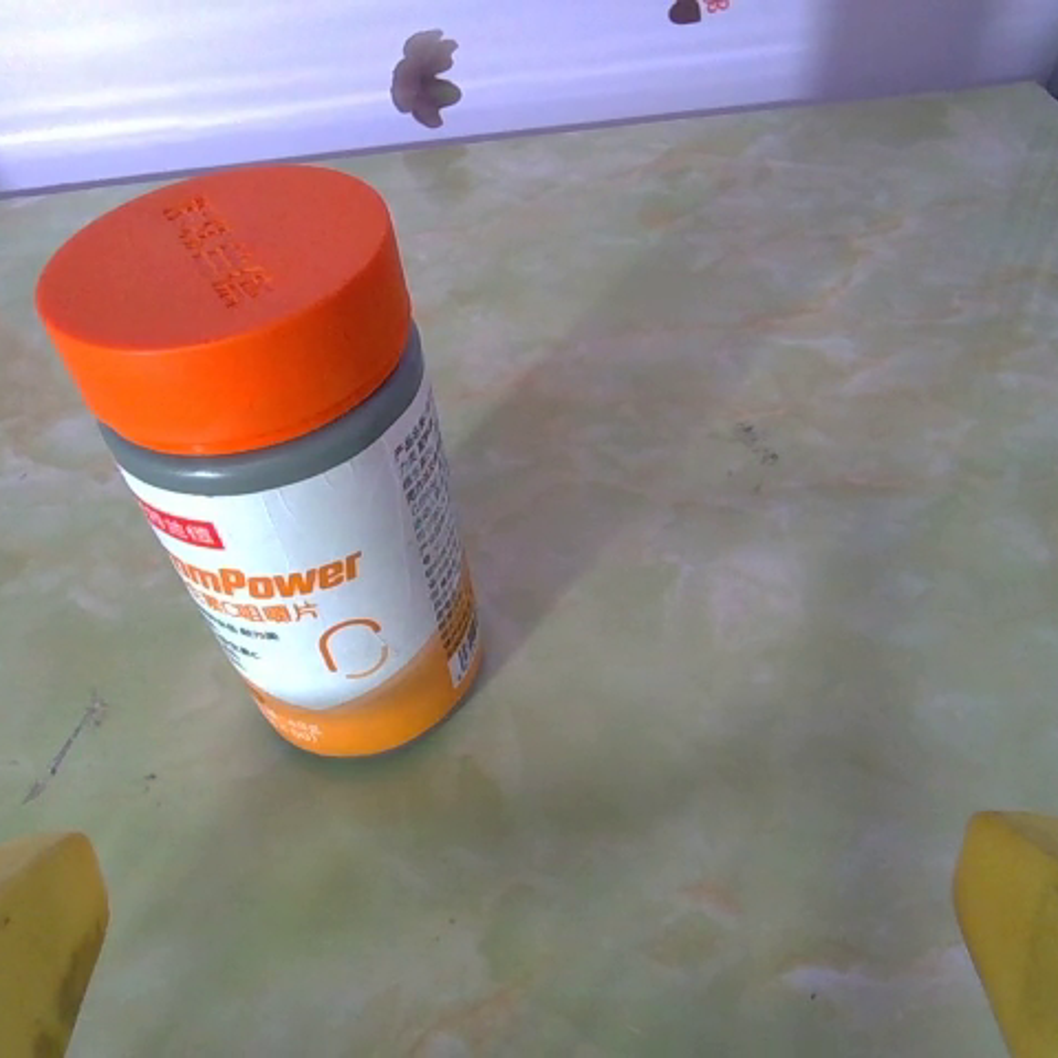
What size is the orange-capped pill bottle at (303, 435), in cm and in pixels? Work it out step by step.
Actual size: about 11.2 cm
Edges: (173, 186), (448, 711)
Size in the image = sqrt((448 - 173)^2 + (711 - 186)^2) = 593 px
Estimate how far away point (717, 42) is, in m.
0.391
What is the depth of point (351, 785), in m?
0.182
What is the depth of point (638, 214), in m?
0.342
